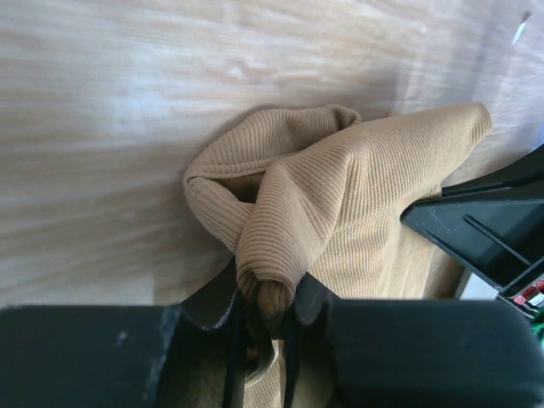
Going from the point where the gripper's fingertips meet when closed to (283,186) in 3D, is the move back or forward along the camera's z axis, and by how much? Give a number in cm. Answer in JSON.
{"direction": "back", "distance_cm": 3.2}

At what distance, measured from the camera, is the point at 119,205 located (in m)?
0.104

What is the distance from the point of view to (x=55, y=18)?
0.075m

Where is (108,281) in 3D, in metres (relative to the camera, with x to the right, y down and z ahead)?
(-0.056, 0.026, 0.112)

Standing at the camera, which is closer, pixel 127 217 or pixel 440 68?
pixel 127 217

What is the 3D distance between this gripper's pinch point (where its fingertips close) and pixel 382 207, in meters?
0.056

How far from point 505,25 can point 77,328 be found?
0.333 meters

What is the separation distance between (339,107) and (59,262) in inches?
4.98

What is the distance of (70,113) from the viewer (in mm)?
84

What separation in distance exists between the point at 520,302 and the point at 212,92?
0.704 feet

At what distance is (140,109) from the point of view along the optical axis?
96mm

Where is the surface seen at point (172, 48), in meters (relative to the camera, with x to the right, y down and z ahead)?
(-0.029, -0.045, 0.095)

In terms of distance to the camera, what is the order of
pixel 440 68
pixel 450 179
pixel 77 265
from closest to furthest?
pixel 77 265
pixel 440 68
pixel 450 179

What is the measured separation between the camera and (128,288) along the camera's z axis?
119 mm

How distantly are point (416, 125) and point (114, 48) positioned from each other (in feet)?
0.417

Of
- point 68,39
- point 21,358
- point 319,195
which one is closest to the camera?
point 21,358

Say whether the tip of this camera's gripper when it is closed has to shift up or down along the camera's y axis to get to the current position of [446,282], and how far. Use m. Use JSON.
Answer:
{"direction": "down", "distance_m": 0.092}

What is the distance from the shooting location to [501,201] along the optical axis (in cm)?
18.6

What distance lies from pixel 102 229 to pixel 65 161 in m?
0.024

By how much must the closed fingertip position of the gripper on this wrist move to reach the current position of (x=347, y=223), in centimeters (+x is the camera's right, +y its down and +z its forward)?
(3.7, -1.0, 0.0)

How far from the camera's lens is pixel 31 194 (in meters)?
0.086

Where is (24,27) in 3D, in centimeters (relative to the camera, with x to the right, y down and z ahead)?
(-5.4, -3.9, 7.2)

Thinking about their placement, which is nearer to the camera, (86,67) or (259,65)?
(86,67)

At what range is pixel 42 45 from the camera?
75 mm

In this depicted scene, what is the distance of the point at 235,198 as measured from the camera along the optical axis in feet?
0.388

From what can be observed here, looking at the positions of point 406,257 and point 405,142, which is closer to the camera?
point 405,142

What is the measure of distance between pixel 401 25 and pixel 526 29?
21.0cm
